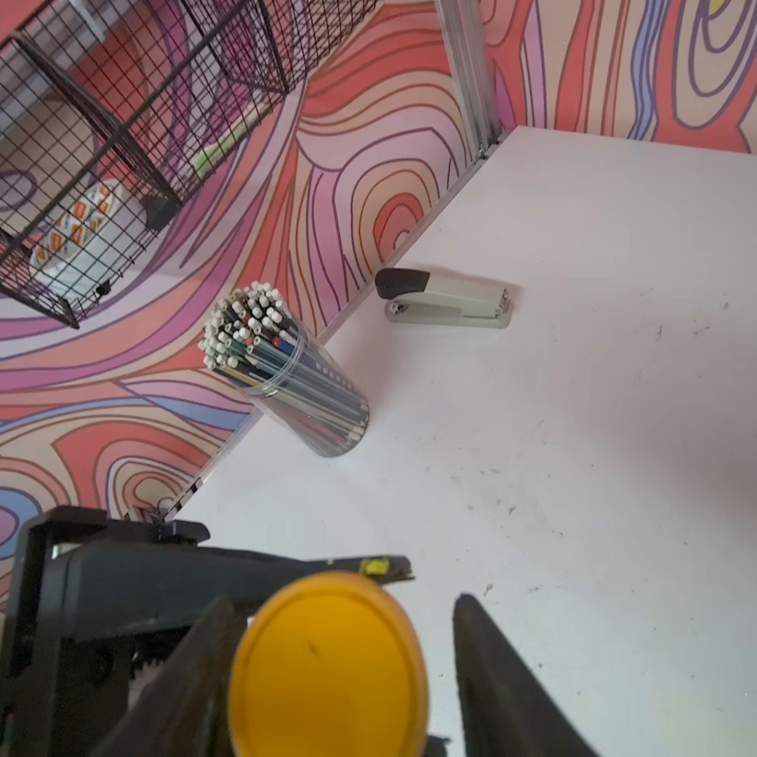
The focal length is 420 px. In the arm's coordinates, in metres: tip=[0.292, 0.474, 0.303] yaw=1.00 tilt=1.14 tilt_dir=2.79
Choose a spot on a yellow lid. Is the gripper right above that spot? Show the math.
Yellow lid: at (298, 708)
Spot straight below the gripper: (350, 619)
Offset right in the picture ≈ 0.004 m
Offset up in the picture ≈ -0.015 m
Picture right, in the arm's axes = (cos(yaw), sin(yaw)) = (cos(1.00), sin(1.00)) = (0.540, 0.841)
Picture up, in the arm's axes = (-sin(yaw), cos(yaw)) = (-0.841, 0.540)
Move = offset right × picture right + offset up × picture up = 0.004 × (0.540, 0.841) + (-0.015) × (-0.841, 0.540) = (0.015, -0.005) m
Goal = tip + move = (0.292, 0.474) + (0.015, -0.005) = (0.307, 0.469) m
Length of the move = √(0.015² + (-0.005)²) = 0.016 m
Lined up (within 0.02 m)? 0.016 < 0.02, so yes
